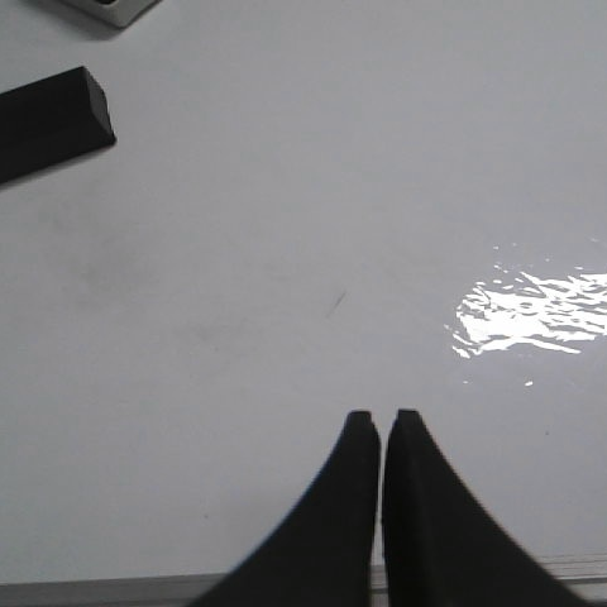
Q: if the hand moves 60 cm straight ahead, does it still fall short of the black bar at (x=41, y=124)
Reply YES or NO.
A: NO
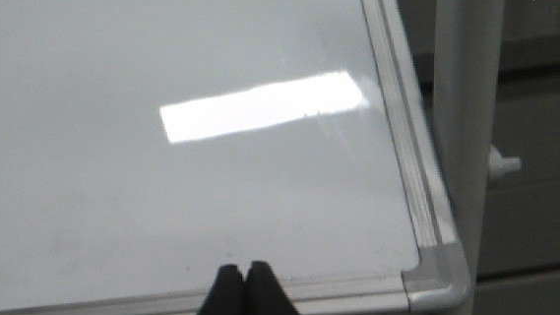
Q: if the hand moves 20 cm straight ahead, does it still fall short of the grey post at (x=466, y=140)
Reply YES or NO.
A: NO
